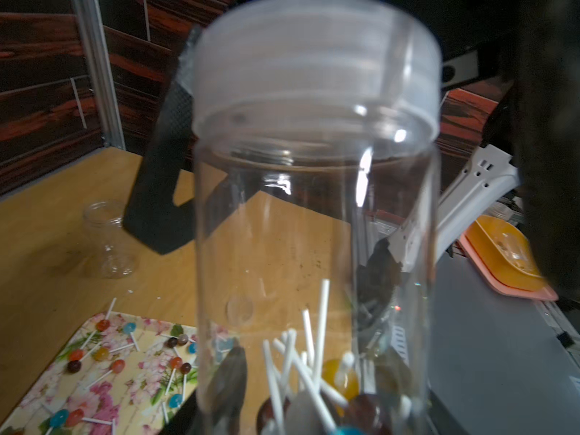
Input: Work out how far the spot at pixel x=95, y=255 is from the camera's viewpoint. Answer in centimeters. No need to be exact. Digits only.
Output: 45
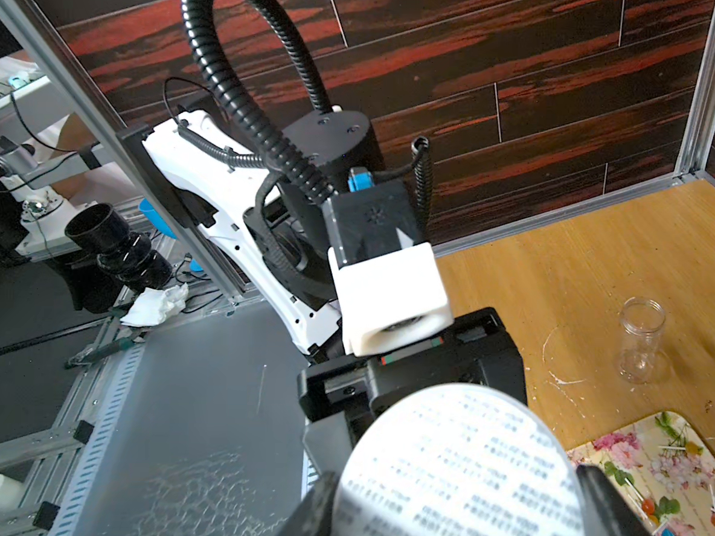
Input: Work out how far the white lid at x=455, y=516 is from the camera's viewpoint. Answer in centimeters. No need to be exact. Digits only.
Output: 7
